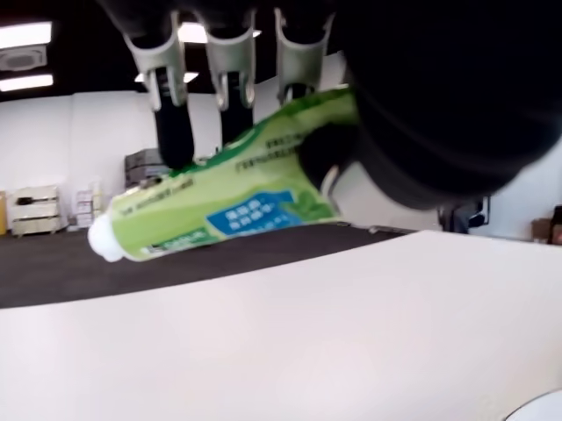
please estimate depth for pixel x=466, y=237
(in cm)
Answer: That's 86.3 cm.
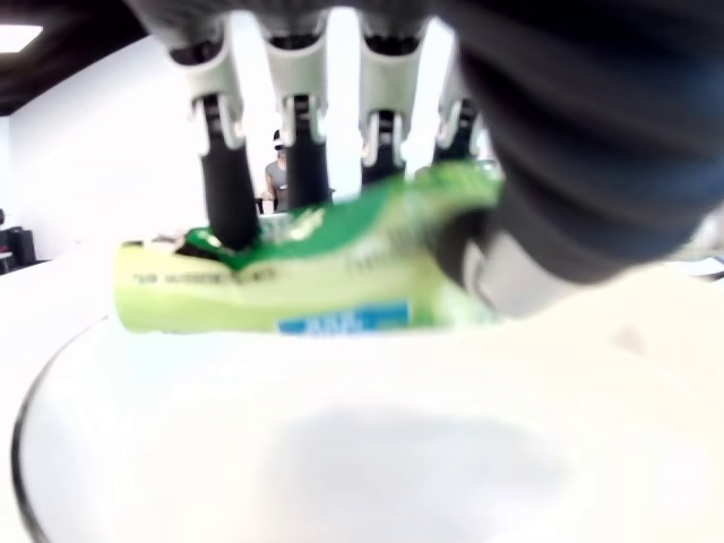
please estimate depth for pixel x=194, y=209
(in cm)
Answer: That's 365.4 cm.
